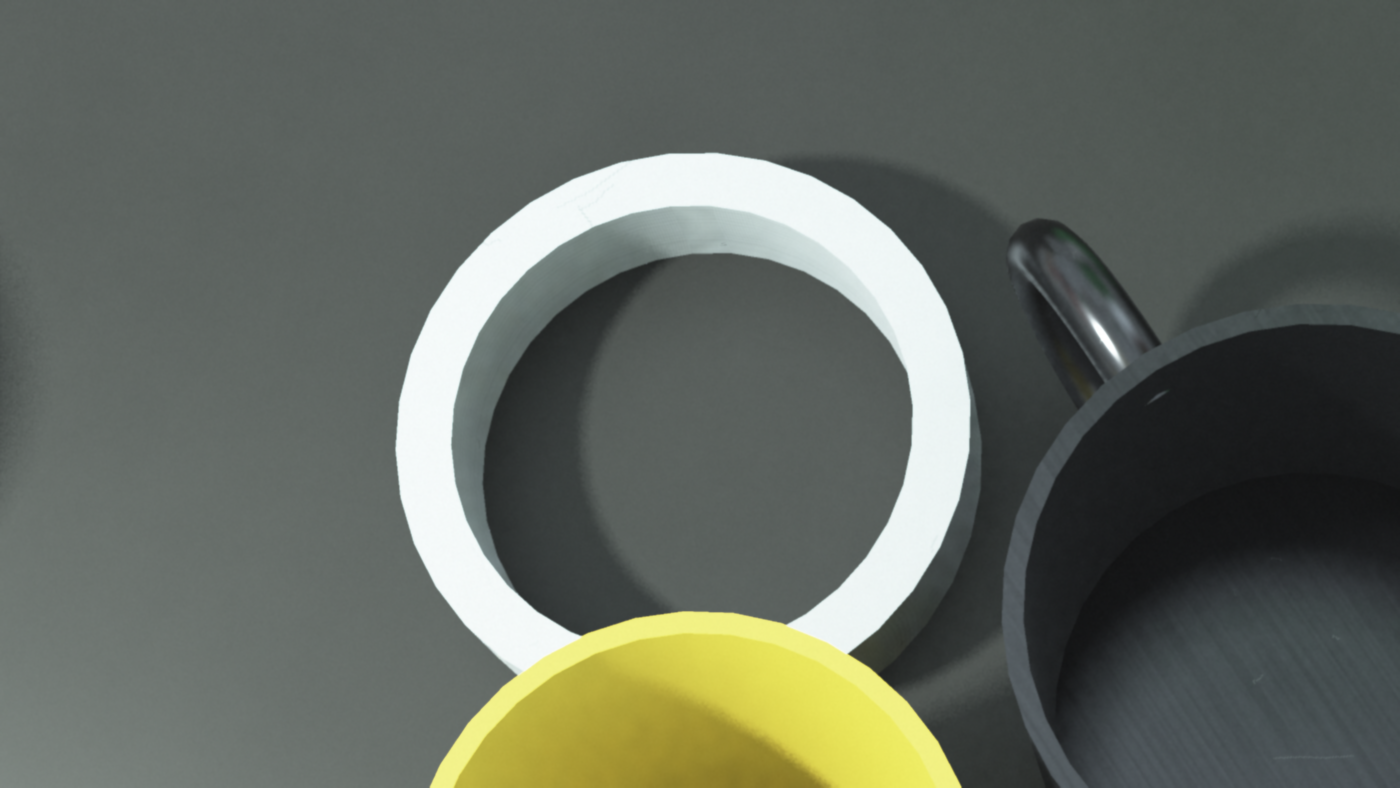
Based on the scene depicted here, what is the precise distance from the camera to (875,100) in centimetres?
57.9

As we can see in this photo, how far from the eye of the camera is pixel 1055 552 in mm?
494

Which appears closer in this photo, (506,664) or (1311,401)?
(1311,401)

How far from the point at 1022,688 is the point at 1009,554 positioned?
1.9 centimetres

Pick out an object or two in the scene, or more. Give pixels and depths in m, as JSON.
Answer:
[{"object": "mug", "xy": [1207, 541], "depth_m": 0.543}]

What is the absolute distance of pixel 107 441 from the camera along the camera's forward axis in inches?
22.94

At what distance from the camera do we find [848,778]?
50.6 cm

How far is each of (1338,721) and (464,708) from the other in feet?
0.471

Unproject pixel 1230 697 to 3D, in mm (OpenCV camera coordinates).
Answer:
(85, 49, 535)

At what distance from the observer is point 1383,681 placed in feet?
1.746

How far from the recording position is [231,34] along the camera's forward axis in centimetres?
60.2

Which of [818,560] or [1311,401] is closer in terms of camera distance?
[1311,401]

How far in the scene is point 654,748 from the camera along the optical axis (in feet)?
1.651

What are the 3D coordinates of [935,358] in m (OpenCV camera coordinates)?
(0.038, -0.006, 0.538)

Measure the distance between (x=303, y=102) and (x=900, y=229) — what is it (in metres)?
0.110

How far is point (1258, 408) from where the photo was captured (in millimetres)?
507

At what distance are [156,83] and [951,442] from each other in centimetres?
16.6
